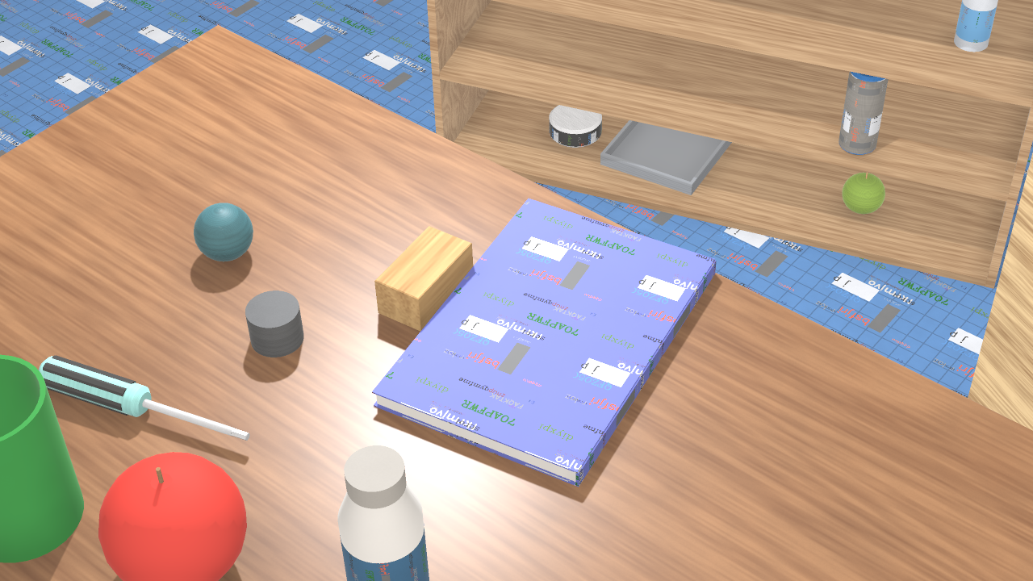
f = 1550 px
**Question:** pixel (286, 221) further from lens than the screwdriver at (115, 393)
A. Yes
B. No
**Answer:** A

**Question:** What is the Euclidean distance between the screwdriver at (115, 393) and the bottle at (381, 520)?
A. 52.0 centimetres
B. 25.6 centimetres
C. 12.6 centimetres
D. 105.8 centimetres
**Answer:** B

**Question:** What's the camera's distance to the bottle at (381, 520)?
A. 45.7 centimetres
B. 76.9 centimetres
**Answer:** B

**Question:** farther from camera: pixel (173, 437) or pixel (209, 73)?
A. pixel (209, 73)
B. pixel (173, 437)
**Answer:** A

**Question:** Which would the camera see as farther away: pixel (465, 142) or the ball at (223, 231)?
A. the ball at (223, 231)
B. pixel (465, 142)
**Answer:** B

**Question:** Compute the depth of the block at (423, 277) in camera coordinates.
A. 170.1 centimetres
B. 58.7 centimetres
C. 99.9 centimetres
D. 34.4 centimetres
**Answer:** C

